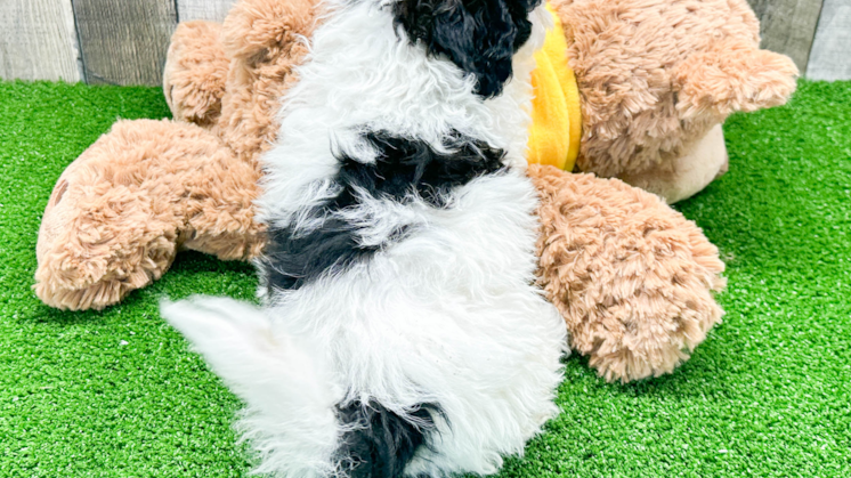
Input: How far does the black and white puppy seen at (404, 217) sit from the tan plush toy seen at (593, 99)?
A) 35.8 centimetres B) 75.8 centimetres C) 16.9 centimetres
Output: C
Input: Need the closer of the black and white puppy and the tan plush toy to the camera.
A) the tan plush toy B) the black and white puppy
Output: B
